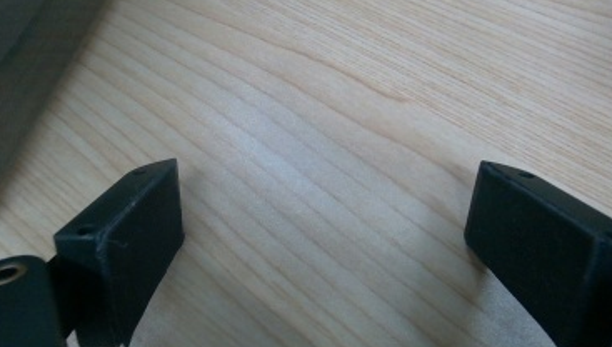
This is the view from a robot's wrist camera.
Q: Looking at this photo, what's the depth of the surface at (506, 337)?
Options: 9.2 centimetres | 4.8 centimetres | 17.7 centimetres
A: 9.2 centimetres
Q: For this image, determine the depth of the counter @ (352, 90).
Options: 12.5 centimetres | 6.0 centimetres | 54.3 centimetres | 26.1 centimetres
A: 12.5 centimetres
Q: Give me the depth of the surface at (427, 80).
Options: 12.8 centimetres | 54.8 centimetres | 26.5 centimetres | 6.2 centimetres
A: 12.8 centimetres
